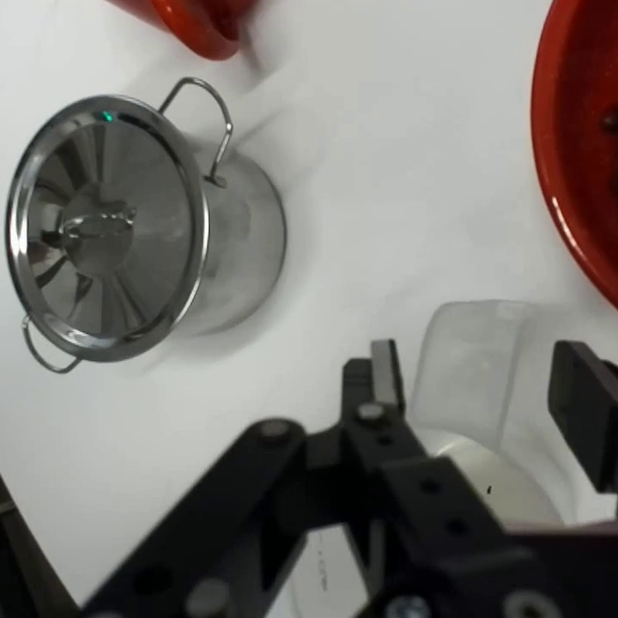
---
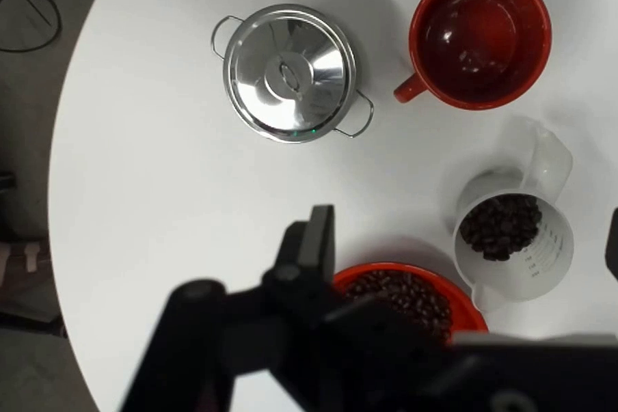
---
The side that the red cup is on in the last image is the right.
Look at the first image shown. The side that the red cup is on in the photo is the left.
